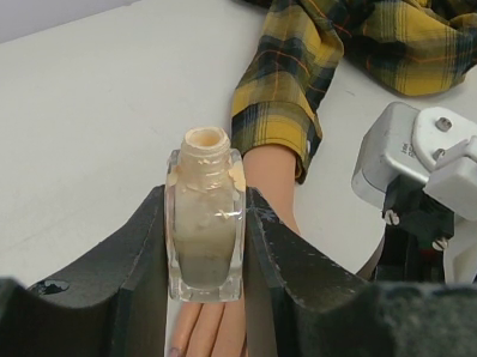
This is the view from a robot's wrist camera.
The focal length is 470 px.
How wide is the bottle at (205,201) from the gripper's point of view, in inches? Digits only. 0.8
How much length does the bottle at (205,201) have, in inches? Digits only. 1.9
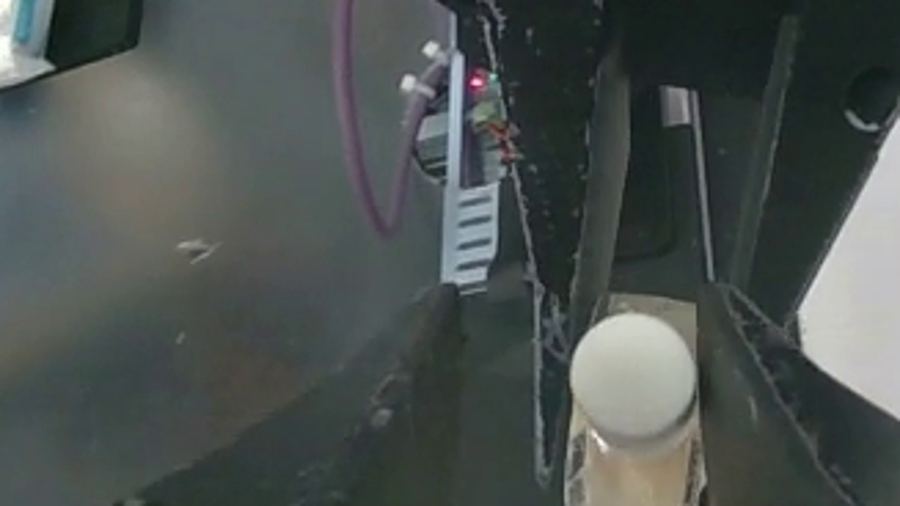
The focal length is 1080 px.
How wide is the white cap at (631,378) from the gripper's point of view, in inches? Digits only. 0.6
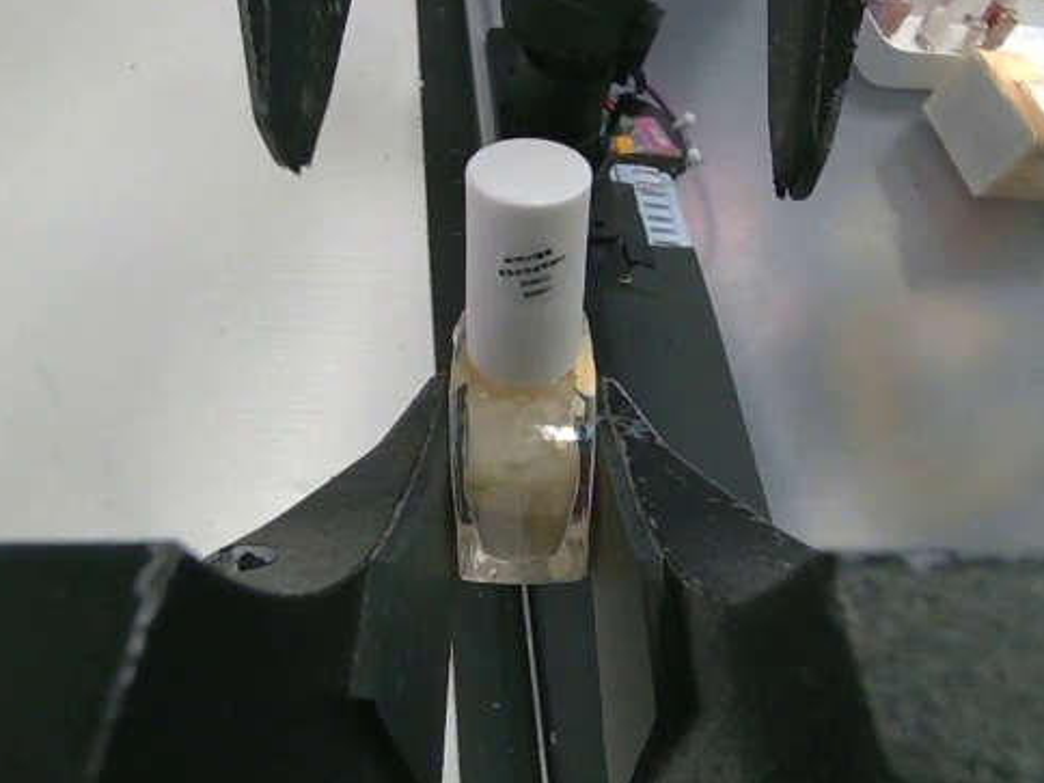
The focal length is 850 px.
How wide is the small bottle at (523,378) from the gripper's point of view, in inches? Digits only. 0.8
